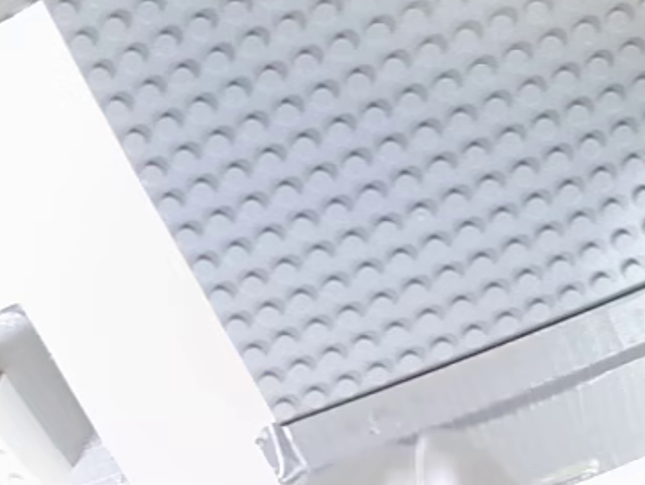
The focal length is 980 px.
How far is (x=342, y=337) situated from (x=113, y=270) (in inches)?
2.13

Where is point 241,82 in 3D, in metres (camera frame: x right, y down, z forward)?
(-0.016, -0.033, 0.195)

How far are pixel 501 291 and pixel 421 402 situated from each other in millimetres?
33

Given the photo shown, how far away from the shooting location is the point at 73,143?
0.203 m

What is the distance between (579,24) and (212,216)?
0.088m

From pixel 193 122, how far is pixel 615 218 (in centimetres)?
9.3

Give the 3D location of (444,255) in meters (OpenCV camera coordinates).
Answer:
(0.026, 0.003, 0.207)

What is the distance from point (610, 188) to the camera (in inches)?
7.84

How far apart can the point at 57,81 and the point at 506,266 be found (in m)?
0.105

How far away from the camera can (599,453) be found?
0.227m

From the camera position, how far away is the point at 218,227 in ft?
0.680

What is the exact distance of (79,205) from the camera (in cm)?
20.8

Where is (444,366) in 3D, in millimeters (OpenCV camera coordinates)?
(28, 28, 218)

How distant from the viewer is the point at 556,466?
0.753 feet

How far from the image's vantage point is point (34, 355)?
0.225 metres

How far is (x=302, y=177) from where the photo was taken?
0.202 m

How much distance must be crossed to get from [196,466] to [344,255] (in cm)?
7.0

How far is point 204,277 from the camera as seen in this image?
0.212 meters
